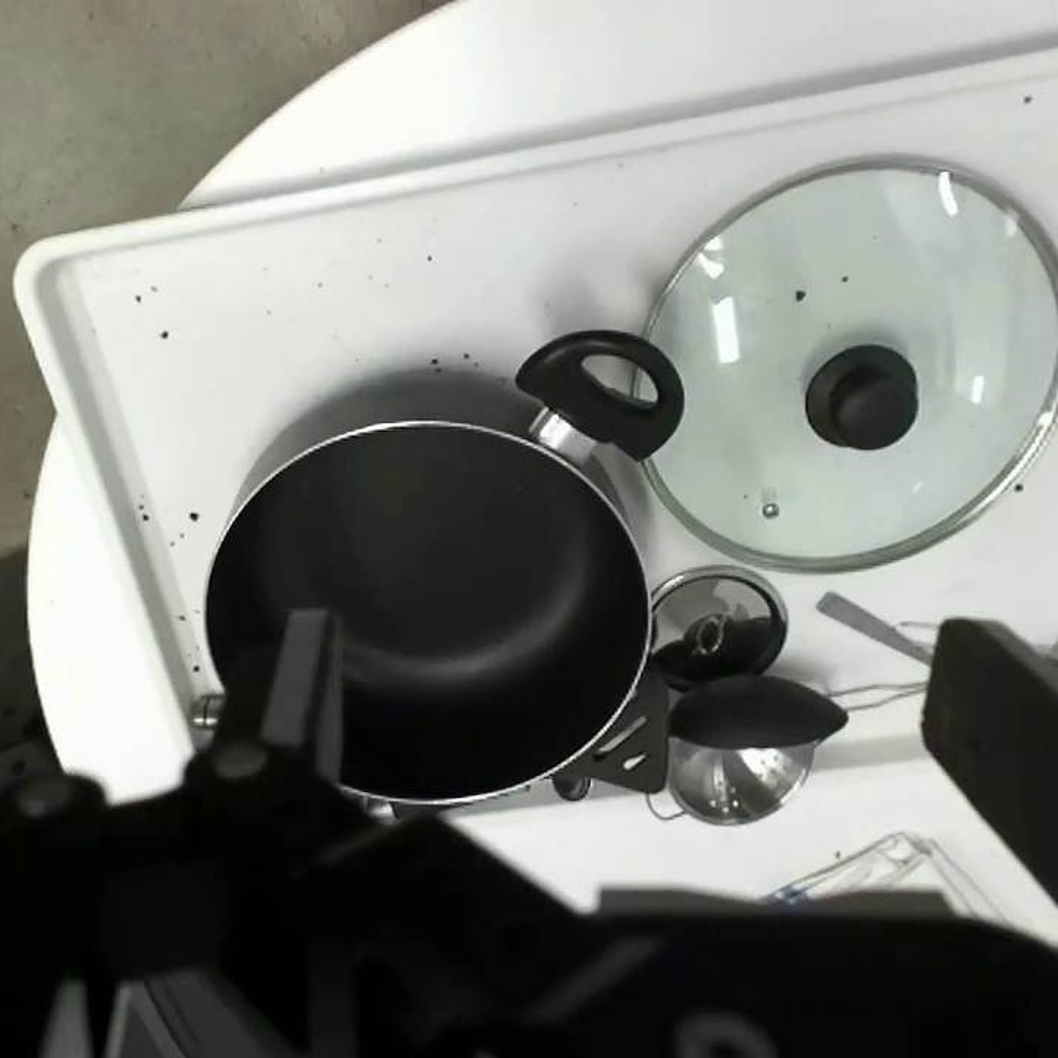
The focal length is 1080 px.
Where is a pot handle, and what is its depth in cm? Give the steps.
Position in the image: (625, 423)
Edge pixels: (548, 342), (675, 427)
Span in the image = sqrt((675 - 548)^2 + (427 - 342)^2) = 153 px
Physical span ≈ 7.9 cm
Depth = focal length * physical span / span in the image = 1080 * 7.9 / 153 = 55.8 cm
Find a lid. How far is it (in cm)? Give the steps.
Position in the image: (860, 325)
Edge pixels: (861, 163), (861, 567)
Span in the image = 567 - 163 = 404 px
Physical span ≈ 25.2 cm
Depth = focal length * physical span / span in the image = 1080 * 25.2 / 404 = 67.4 cm
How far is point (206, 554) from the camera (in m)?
0.695
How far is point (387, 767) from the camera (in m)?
0.683
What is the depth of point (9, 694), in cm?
120.1
